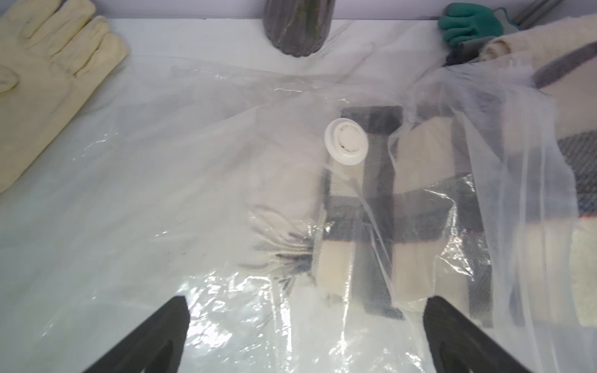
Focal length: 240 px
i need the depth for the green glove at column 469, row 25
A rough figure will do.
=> It's about 18in away.
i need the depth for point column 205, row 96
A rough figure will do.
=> It's about 13in away.
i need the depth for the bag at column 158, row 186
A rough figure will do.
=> It's about 11in away.
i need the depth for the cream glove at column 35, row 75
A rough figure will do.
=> It's about 11in away.
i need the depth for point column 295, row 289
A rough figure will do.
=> It's about 11in away.
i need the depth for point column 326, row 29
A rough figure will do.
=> It's about 13in away.
